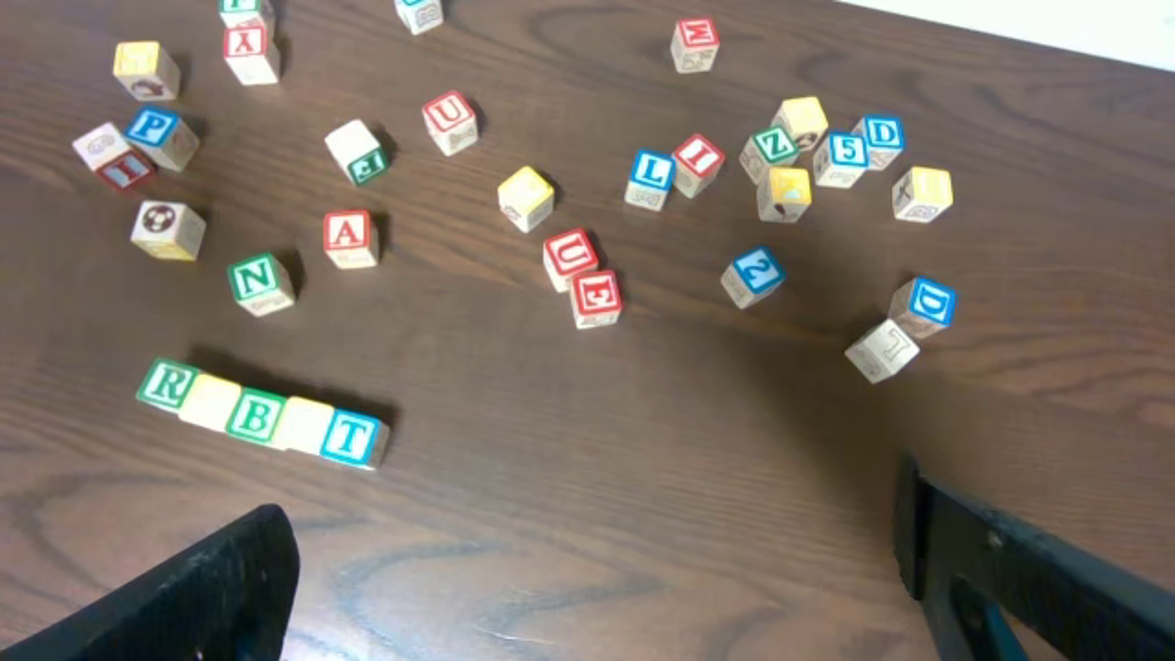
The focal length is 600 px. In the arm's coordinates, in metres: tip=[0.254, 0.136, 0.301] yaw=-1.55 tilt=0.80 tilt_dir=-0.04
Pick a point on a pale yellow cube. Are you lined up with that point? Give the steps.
Pale yellow cube: at (303, 425)
Spot straight below the gripper: (552, 557)
Gap right in the picture ≈ -0.156 m
Gap up in the picture ≈ 0.075 m
Picture right, in the arm's axes = (cos(yaw), sin(yaw)) = (cos(-1.55), sin(-1.55)) = (0.021, -1.000)
Picture up, in the arm's axes = (-sin(yaw), cos(yaw)) = (1.000, 0.021)
Move = gap right × picture right + gap up × picture up = -0.156 × (0.021, -1.000) + 0.075 × (1.000, 0.021) = (0.072, 0.158) m
New position = tip + move = (0.254, 0.136) + (0.072, 0.158) = (0.326, 0.294) m
Length of the move = √(0.072² + 0.158²) = 0.174 m
Lined up (within 0.02 m)? 0.174 ≥ 0.02, so no
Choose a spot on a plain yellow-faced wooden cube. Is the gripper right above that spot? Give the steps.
Plain yellow-faced wooden cube: at (210, 403)
Spot straight below the gripper: (552, 557)
Gap right in the picture ≈ -0.216 m
Gap up in the picture ≈ 0.088 m
Picture right, in the arm's axes = (cos(yaw), sin(yaw)) = (cos(-1.55), sin(-1.55)) = (0.021, -1.000)
Picture up, in the arm's axes = (-sin(yaw), cos(yaw)) = (1.000, 0.021)
Move = gap right × picture right + gap up × picture up = -0.216 × (0.021, -1.000) + 0.088 × (1.000, 0.021) = (0.083, 0.218) m
New position = tip + move = (0.254, 0.136) + (0.083, 0.218) = (0.337, 0.354) m
Length of the move = √(0.083² + 0.218²) = 0.233 m
Lined up (within 0.02 m)? 0.233 ≥ 0.02, so no
